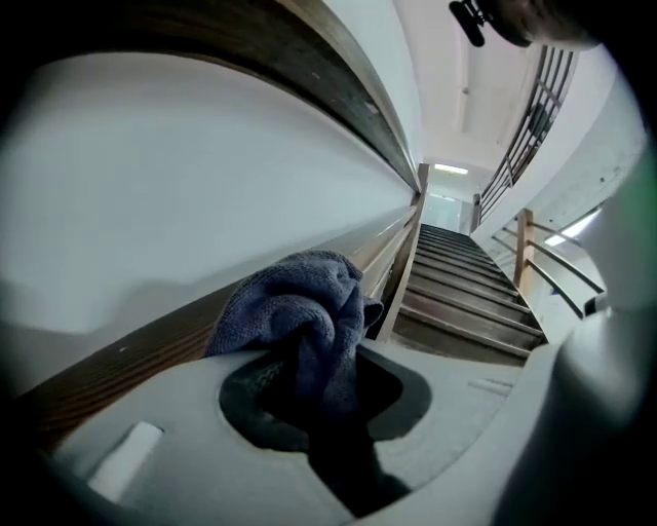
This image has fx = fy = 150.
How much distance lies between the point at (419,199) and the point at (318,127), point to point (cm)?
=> 186cm
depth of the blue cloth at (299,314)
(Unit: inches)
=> 3in
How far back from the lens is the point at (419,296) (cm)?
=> 96cm
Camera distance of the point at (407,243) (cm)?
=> 149cm
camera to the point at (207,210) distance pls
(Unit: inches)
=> 4in
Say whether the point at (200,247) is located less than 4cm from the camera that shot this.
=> no
